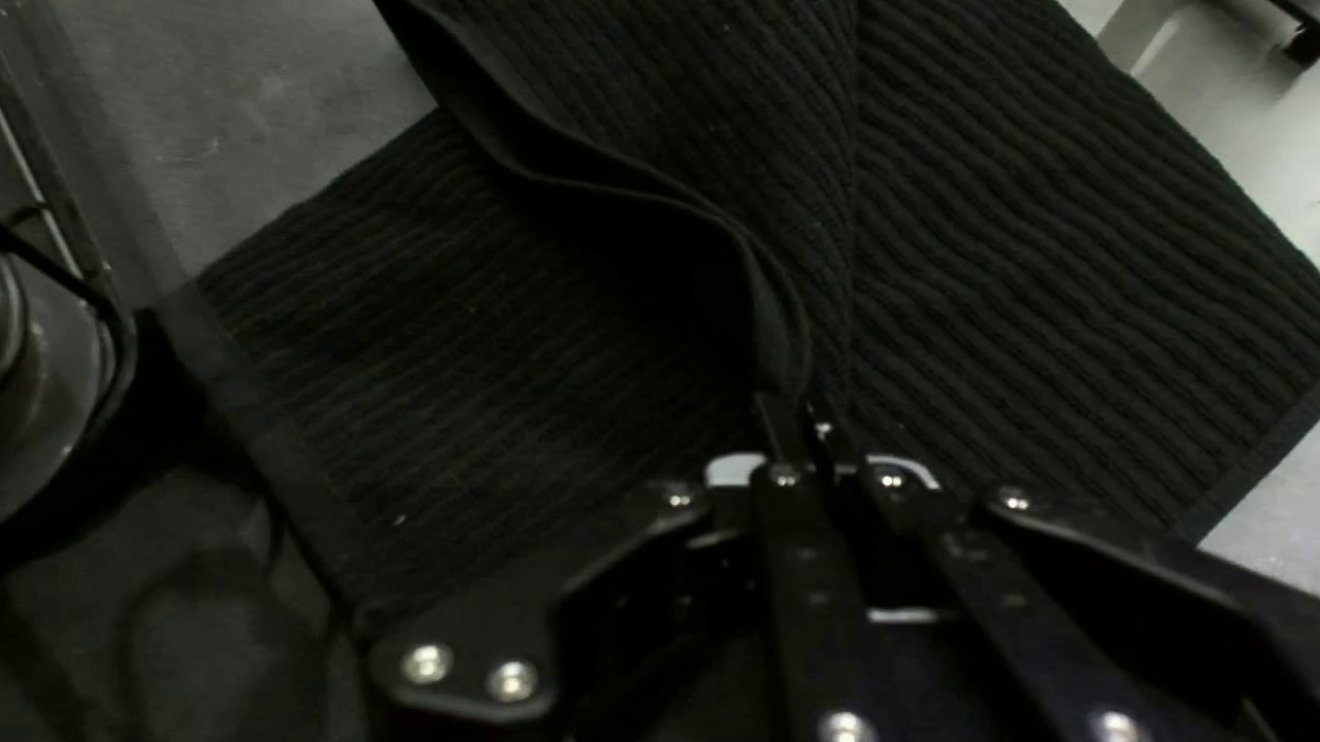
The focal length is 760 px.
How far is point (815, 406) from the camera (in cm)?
16.1
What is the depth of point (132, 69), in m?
0.280
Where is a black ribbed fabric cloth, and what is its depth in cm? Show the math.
Pixel: (698, 171)
Edge pixels: (176, 340), (1260, 213)
Apparent span = √((1260 − 176)² + (340 − 213)²) = 1091 px
True span ≈ 33.4 cm
Depth = focal length × true span / apparent span = 760 × 33.4 / 1091 = 23.3 cm
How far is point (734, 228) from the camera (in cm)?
19.5
